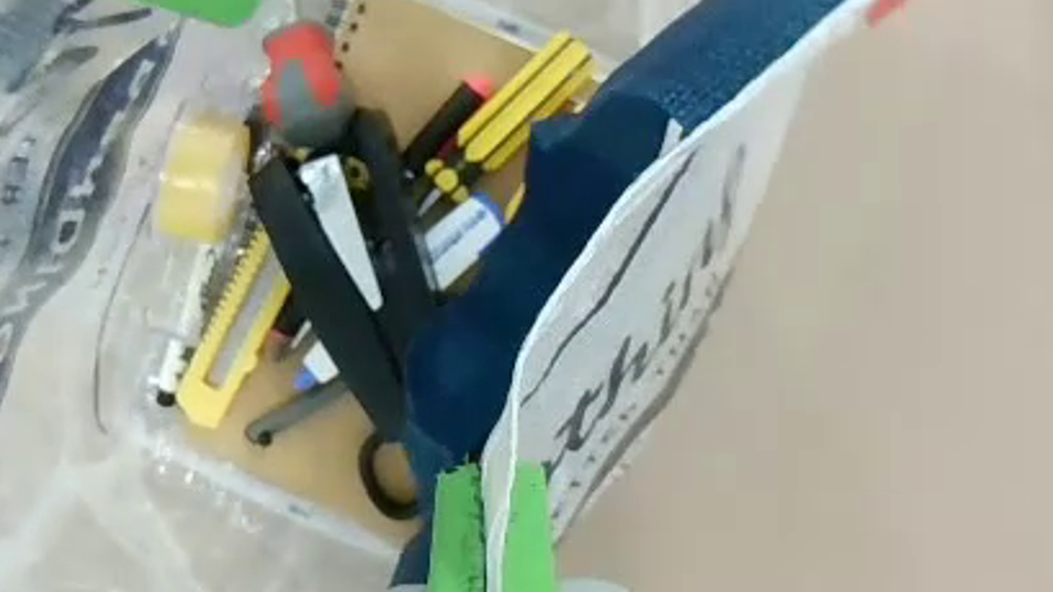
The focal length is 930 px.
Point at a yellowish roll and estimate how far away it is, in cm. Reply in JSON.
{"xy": [204, 168], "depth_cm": 31.7}
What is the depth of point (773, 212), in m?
0.387
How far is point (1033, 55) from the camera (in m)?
0.376
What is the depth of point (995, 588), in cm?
38.8
